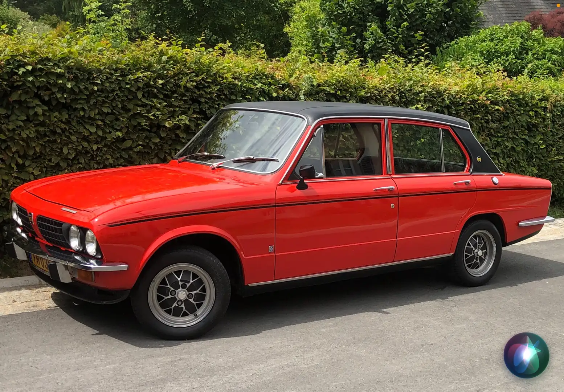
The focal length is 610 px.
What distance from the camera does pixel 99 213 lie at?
4.38m

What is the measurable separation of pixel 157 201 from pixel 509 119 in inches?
319

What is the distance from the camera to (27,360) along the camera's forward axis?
430 centimetres

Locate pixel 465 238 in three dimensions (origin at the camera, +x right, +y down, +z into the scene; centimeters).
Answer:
(196, 45, 652)

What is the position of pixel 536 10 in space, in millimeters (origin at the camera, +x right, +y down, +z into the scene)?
(10514, -7666, 25266)

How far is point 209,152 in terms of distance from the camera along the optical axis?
5934 millimetres

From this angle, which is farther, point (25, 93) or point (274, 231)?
point (25, 93)

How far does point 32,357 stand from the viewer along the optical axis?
436 cm

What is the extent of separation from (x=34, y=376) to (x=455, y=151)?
15.4ft

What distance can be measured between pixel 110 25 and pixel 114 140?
9.03 feet

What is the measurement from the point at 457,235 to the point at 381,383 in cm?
269

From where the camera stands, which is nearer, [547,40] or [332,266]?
[332,266]

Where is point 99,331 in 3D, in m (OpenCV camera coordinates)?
(-1.46, 1.08, 4.88)

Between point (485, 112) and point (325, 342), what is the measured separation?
703cm

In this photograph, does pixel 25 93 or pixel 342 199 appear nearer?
pixel 342 199

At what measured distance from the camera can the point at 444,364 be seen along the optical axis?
178 inches

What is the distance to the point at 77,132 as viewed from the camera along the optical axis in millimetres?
6871

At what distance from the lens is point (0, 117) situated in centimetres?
640

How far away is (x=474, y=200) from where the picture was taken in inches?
255

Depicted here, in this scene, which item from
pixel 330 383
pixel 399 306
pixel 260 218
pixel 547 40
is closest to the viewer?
pixel 330 383

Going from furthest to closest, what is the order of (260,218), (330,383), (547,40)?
(547,40) > (260,218) > (330,383)

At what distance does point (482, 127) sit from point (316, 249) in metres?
6.36

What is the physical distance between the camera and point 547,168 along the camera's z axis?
1159cm
